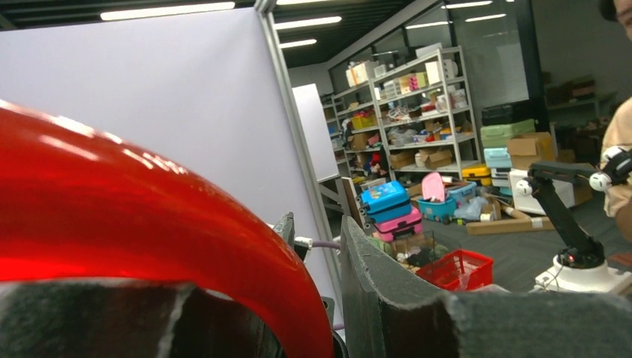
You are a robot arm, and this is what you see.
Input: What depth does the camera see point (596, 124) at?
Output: Depth: 318.6 cm.
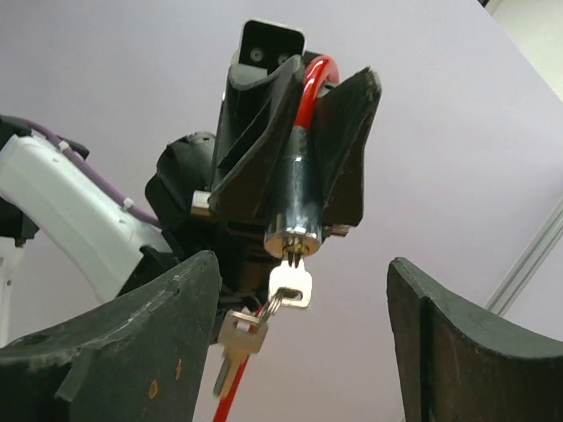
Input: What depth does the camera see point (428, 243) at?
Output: Depth: 81.5 cm.
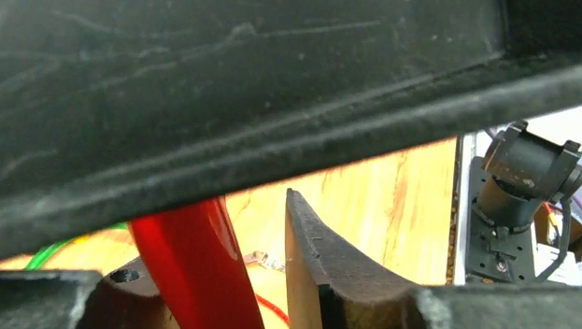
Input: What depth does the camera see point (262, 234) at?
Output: Depth: 49.5 cm.
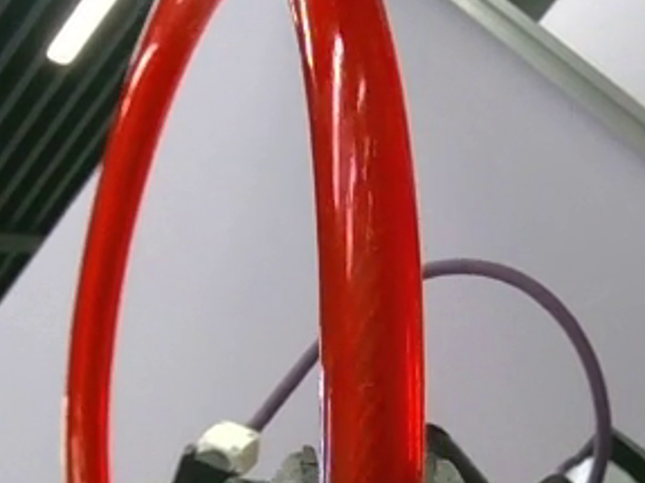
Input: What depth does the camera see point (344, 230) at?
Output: Depth: 11.7 cm.
